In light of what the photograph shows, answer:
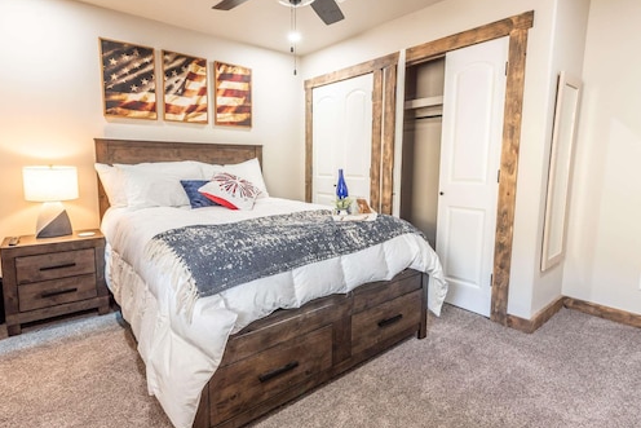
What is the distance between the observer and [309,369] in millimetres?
1794

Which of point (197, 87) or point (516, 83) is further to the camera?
point (197, 87)

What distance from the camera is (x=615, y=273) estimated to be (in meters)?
2.90

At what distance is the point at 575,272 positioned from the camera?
3092 mm

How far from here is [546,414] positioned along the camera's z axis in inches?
70.1

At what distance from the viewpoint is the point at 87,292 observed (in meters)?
2.63

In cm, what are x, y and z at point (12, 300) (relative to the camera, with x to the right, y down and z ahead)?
(-212, 60, 234)

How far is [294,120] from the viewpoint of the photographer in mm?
4429

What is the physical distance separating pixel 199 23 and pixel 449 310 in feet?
11.2

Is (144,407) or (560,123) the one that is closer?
(144,407)

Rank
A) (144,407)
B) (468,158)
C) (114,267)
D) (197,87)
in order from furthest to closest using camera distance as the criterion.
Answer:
(197,87) > (468,158) > (114,267) > (144,407)

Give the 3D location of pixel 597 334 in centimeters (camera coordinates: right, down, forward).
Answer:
(195, 86, 266)

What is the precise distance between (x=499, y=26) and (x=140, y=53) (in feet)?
9.64

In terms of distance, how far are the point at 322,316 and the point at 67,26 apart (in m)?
3.08

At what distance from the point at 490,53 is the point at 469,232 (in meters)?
1.35

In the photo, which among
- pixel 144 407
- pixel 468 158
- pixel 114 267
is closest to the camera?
pixel 144 407

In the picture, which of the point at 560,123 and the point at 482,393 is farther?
the point at 560,123

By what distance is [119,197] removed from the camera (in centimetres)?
277

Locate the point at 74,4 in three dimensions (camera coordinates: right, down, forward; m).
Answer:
(-2.02, -1.70, 2.87)

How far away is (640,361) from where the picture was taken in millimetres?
2313

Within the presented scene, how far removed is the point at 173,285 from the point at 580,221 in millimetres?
3155

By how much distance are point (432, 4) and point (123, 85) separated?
8.93ft

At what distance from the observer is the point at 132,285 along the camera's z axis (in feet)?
6.46
